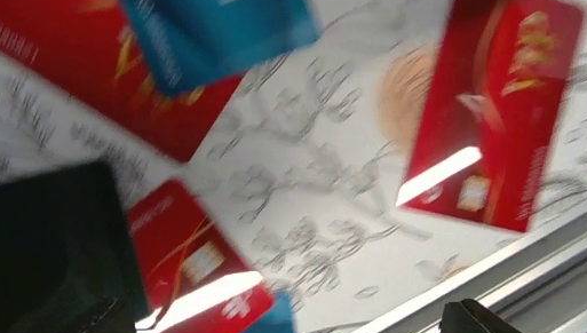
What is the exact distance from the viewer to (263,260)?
0.162 meters

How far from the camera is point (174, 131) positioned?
150mm

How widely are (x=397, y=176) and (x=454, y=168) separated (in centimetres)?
2.2

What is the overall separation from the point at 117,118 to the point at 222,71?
0.034m

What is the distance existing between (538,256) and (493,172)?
39mm

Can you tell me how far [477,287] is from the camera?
184 millimetres

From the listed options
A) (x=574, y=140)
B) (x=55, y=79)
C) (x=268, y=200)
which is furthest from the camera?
(x=574, y=140)

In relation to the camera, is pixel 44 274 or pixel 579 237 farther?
pixel 579 237

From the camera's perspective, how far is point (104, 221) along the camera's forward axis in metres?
0.148

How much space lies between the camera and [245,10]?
0.149 metres

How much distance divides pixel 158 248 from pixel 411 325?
9.3 cm

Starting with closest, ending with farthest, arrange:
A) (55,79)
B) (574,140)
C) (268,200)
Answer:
(55,79), (268,200), (574,140)

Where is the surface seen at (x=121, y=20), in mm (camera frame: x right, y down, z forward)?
(-50, -43, 141)

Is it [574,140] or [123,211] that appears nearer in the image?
[123,211]

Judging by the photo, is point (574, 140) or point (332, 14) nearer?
point (332, 14)

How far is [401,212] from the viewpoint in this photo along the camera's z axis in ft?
0.563

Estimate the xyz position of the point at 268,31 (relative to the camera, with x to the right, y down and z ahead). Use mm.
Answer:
(-8, -42, 152)

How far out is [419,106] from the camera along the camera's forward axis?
6.61 inches

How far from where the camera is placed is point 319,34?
0.513ft

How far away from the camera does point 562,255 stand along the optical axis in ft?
0.624

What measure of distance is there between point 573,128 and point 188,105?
140mm

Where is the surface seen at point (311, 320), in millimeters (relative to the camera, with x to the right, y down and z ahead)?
(6, 52, 169)

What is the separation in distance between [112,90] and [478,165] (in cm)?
12.5
